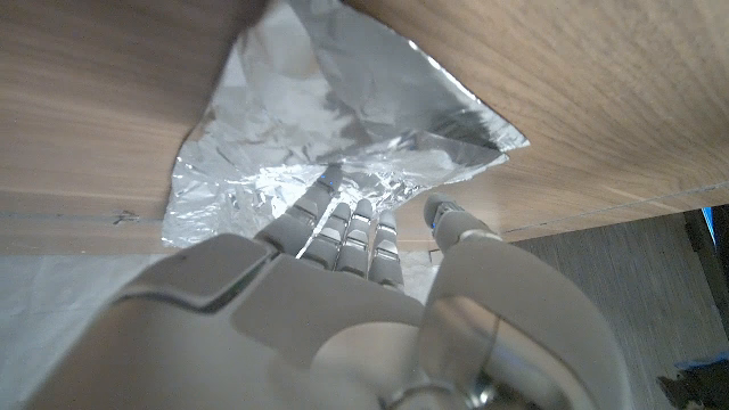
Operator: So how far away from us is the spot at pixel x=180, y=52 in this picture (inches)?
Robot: The camera is 3.7 in from the spot at pixel x=180, y=52.
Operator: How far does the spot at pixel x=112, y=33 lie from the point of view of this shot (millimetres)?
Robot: About 86 mm from the camera.
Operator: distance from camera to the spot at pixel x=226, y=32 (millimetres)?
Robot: 89 mm from the camera.
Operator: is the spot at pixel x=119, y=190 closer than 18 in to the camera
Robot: yes
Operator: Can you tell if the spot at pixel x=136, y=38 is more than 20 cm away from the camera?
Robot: no
